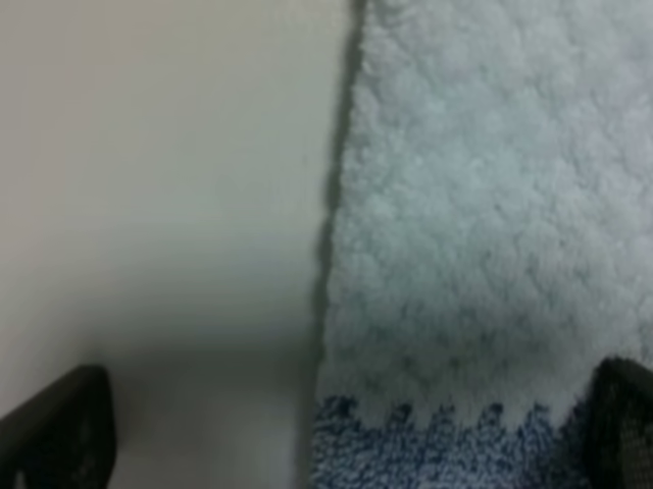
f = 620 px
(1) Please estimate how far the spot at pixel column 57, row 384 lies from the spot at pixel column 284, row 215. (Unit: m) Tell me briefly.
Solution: Estimated: 0.045 metres.
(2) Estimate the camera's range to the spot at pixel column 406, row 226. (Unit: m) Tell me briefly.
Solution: I'd estimate 0.102 metres.
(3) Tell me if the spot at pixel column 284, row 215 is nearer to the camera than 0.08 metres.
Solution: no
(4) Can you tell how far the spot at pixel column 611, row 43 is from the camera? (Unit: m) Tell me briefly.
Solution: That's 0.097 metres.
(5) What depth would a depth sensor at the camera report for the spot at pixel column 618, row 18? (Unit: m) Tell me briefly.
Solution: Looks like 0.097 metres.
